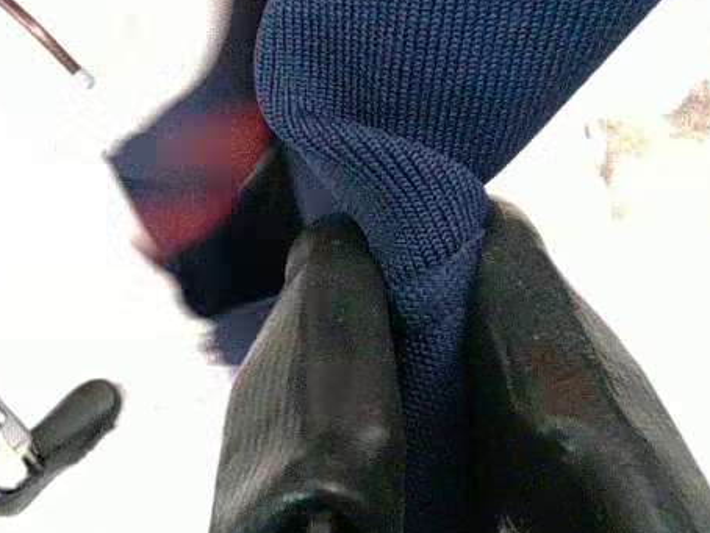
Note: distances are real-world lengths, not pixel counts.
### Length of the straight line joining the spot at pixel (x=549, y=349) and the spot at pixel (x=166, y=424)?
Estimated: 29.6 inches.

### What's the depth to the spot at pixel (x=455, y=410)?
Around 2.7 inches.

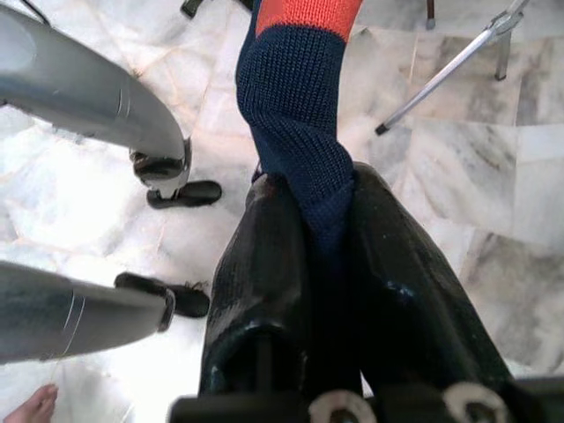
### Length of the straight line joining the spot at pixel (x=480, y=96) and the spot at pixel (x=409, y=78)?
Estimated: 8.7 inches.

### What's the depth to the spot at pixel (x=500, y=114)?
Around 41.2 inches.

